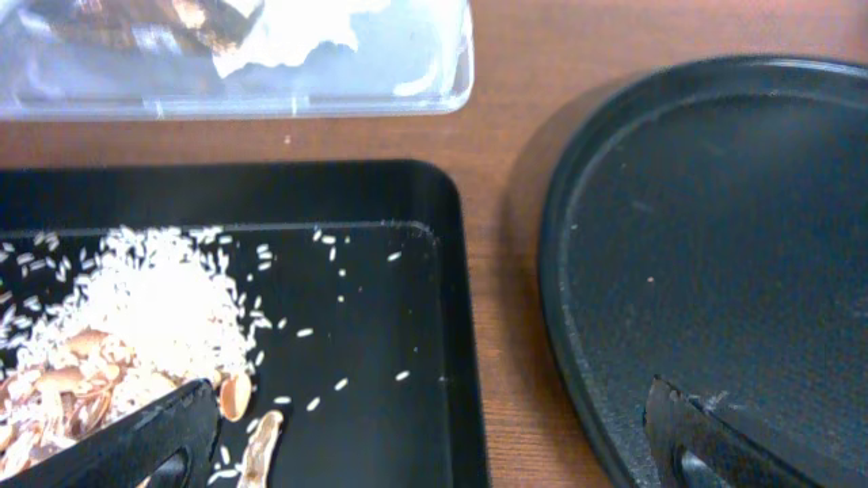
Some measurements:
Must the jaws be moved left so they line up with the shallow black tray @ [389, 434]?
=> yes
Along the approach vector, what's the offset from the TCP to the shallow black tray @ [389, 434]?
=> The shallow black tray @ [389, 434] lies ahead of the gripper tips, along the gripper axis, by 2.4 inches.
